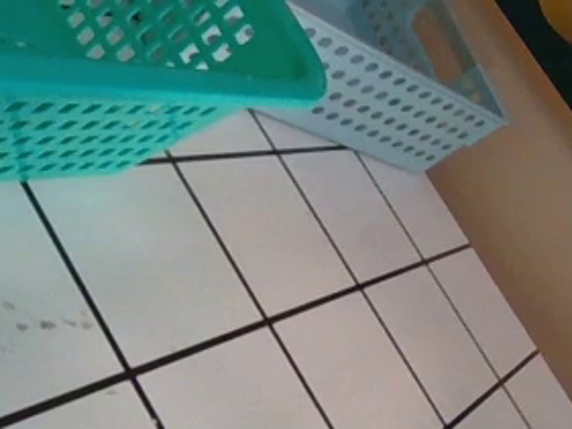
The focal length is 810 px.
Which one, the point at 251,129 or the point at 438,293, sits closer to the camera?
the point at 251,129

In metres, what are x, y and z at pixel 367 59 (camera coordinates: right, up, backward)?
(0.050, 0.093, -0.499)

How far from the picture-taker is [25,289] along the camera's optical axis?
0.313 m

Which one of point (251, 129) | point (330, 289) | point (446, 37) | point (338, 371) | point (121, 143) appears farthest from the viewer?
point (446, 37)

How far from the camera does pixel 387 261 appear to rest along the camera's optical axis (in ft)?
1.760

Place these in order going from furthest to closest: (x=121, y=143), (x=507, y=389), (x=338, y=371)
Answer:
(x=507, y=389) → (x=338, y=371) → (x=121, y=143)

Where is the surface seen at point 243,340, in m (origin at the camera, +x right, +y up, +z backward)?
(-0.020, -0.061, -0.386)

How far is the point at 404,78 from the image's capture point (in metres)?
0.527

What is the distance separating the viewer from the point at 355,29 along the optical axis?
71.5 cm

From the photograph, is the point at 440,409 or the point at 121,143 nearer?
the point at 121,143

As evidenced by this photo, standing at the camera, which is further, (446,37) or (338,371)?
(446,37)

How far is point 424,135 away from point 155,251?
282 millimetres

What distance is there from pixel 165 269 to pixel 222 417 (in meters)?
0.075

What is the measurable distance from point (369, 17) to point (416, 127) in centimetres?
18.4

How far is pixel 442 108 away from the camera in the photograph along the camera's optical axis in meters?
0.571

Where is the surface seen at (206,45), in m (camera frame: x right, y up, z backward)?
(-0.036, 0.076, -0.377)

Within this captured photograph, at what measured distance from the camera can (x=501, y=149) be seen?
2.306 ft

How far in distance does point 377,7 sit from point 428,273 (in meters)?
0.271

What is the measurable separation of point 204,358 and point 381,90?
244 mm

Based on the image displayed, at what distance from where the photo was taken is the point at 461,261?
2.037 feet

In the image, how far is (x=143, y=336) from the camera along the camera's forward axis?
342 mm

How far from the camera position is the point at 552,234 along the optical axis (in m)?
0.683

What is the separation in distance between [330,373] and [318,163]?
0.563 feet
